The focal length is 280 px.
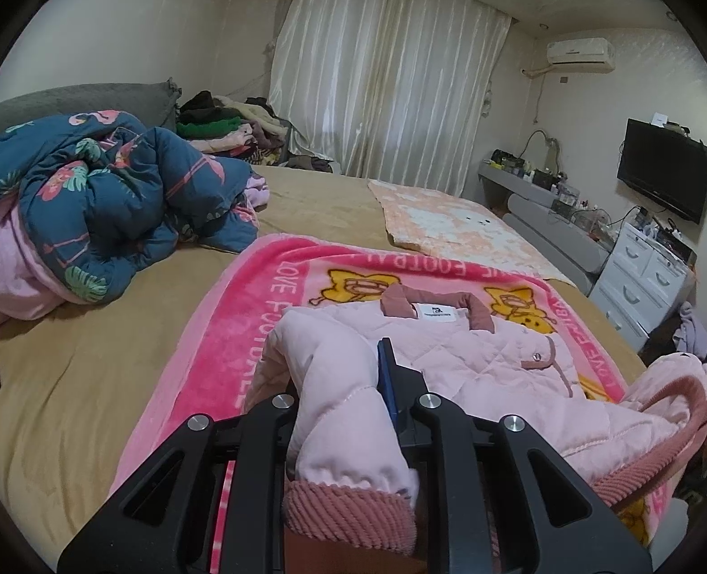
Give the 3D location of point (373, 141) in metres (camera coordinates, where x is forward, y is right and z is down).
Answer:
(2.375, 0.194, -1.381)

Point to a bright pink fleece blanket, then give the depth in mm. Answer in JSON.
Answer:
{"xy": [265, 311], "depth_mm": 488}

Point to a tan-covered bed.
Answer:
[85, 365]

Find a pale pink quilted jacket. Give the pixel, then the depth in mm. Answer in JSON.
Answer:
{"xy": [472, 356], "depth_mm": 357}

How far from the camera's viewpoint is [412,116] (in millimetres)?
2257

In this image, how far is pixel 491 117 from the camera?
2263mm

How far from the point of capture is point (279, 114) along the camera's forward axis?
2.149m

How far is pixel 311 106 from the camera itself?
218.7 cm

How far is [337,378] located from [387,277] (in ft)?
1.874

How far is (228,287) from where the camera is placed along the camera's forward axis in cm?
50.5

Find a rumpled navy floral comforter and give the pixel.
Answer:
(108,212)

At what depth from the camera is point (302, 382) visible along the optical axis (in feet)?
0.285

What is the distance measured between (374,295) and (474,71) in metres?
2.817

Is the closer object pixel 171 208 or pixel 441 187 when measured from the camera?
pixel 171 208

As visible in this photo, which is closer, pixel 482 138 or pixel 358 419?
pixel 358 419

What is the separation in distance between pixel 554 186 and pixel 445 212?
5.058 ft

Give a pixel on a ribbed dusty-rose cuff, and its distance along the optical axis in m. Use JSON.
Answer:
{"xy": [351, 513], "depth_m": 0.048}

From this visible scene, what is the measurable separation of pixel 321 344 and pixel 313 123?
107.42 inches

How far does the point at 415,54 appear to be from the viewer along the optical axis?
187.8 cm

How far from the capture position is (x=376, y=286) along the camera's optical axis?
0.609 metres

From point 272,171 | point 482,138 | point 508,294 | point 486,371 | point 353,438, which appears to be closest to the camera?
point 353,438

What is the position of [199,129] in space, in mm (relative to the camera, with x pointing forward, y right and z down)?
(1456, -1060, -1076)

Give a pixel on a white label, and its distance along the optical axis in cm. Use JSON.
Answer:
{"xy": [438, 313], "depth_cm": 52.7}
